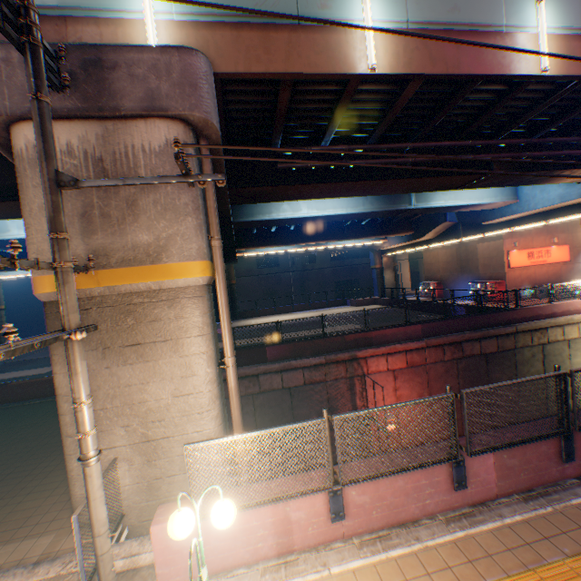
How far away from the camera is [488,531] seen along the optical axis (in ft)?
15.8

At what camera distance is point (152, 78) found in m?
5.55

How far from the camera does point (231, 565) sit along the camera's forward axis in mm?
4641

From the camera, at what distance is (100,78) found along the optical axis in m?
5.41

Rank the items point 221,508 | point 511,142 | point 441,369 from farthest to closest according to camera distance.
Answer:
point 441,369, point 511,142, point 221,508

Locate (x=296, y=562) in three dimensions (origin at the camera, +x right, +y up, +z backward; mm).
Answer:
(94, -4332, -4629)

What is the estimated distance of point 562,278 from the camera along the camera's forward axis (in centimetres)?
2814

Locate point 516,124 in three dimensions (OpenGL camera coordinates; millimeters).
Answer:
(8187, 5988, -10500)

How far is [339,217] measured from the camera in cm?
1720

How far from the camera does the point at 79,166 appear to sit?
17.9 feet

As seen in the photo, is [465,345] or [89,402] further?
[465,345]

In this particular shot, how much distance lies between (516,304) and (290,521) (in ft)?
64.2

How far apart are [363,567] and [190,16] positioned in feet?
36.2

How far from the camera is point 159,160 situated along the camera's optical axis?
18.6 ft

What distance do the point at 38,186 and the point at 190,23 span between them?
4806 mm

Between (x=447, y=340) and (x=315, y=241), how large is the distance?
15.2m

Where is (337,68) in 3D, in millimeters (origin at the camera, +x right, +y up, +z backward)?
(1129, 5360, -7016)

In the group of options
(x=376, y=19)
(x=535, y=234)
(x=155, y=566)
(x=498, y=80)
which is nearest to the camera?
(x=155, y=566)

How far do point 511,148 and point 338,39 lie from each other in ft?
30.3

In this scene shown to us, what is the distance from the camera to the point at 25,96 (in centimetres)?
521

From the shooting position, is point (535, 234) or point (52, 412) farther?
point (535, 234)

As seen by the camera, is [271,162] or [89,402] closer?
[89,402]

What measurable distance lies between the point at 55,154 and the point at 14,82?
287 centimetres
